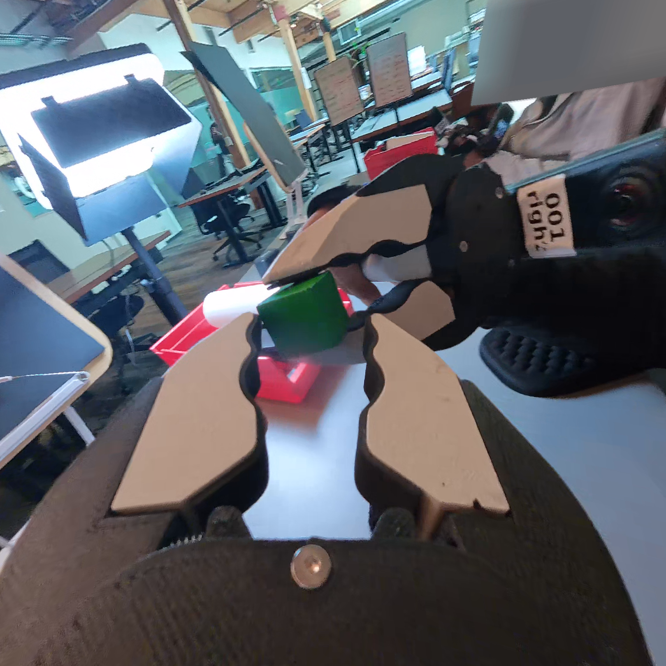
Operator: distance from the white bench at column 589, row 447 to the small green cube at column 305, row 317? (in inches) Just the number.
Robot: 13.1
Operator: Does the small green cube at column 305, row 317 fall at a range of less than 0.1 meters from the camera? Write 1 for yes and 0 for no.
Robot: 0
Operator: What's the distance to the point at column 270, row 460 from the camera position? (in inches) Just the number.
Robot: 16.5
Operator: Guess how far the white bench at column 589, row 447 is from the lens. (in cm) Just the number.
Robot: 32.1
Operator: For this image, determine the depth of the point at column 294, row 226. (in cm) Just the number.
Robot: 121.9
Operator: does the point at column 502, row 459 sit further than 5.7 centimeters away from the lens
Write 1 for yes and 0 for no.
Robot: 1
